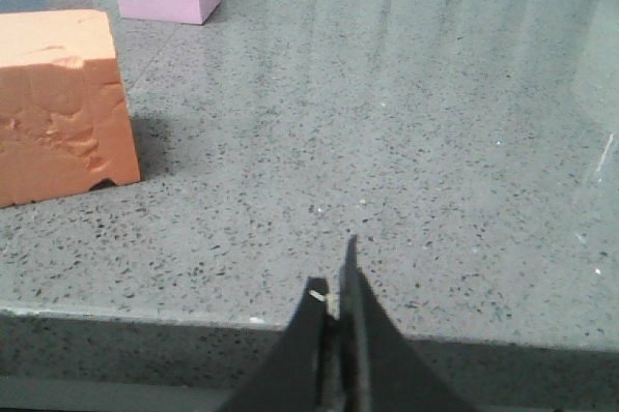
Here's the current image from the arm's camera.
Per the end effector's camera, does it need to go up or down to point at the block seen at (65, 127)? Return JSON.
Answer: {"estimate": "up"}
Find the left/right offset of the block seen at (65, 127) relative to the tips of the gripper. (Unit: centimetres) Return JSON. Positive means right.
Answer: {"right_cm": -10.7}
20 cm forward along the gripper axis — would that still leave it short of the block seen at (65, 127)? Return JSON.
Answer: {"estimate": false}
